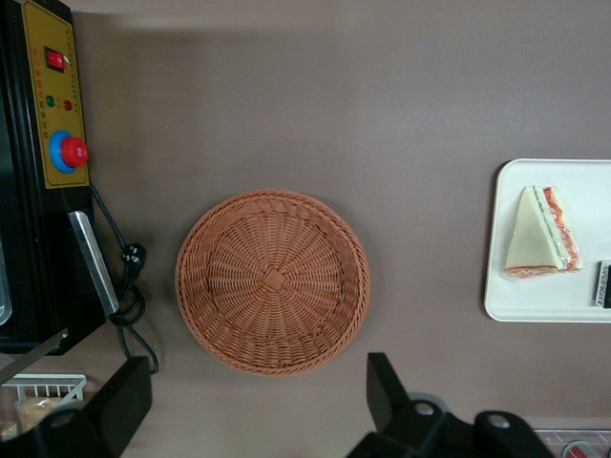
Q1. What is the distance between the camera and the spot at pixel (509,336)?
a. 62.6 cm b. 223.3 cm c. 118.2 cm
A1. a

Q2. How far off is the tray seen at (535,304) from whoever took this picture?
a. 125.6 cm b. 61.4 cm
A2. b

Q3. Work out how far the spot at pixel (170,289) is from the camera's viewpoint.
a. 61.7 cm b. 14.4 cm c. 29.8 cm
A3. a

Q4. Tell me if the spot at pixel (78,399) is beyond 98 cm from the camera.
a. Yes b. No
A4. b

